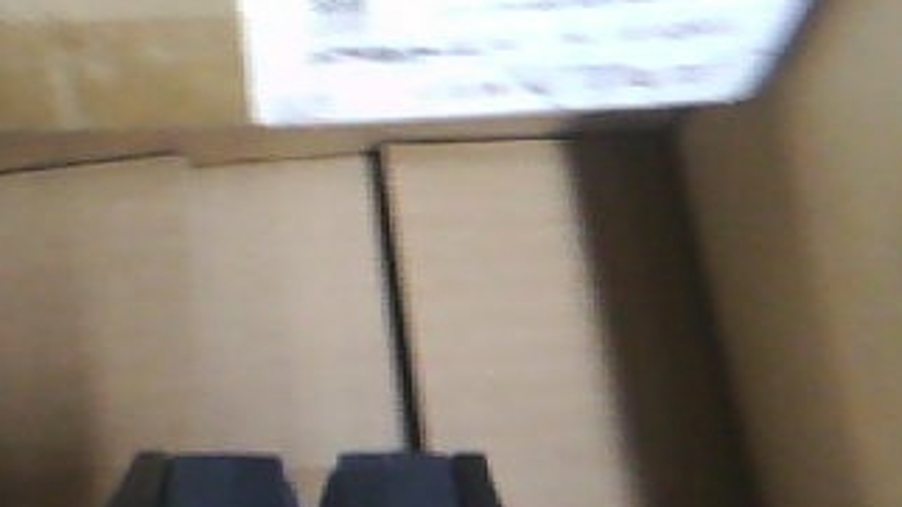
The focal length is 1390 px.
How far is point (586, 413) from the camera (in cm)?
31.5
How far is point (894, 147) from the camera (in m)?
0.237
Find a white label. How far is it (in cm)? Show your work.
Position in the image: (665, 23)
Edge pixels: (248, 55), (801, 12)
Apparent size = √((801 - 248)² + (55 - 12)²) = 555 px
Physical size ≈ 10.3 cm
Depth = focal length × physical size / apparent size = 1390 × 10.3 / 555 = 25.8 cm
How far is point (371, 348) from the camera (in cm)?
30.4
